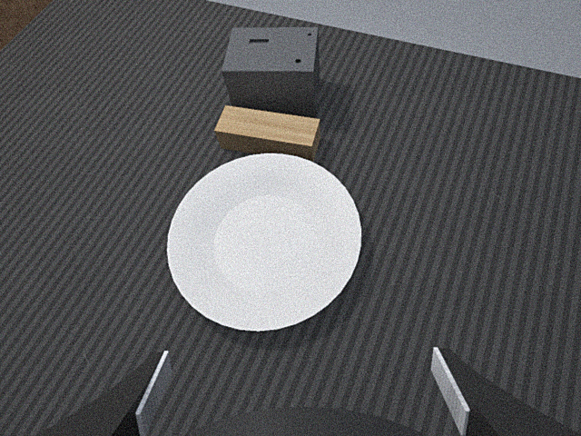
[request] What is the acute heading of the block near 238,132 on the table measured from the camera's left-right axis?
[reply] 15 degrees
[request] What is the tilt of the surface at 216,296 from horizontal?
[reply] 30 degrees
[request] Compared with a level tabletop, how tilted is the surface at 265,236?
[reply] 0 degrees
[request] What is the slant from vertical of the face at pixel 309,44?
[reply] 90 degrees
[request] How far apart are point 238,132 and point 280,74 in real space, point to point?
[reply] 7.6 cm
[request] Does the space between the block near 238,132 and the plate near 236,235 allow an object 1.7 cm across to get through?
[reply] no
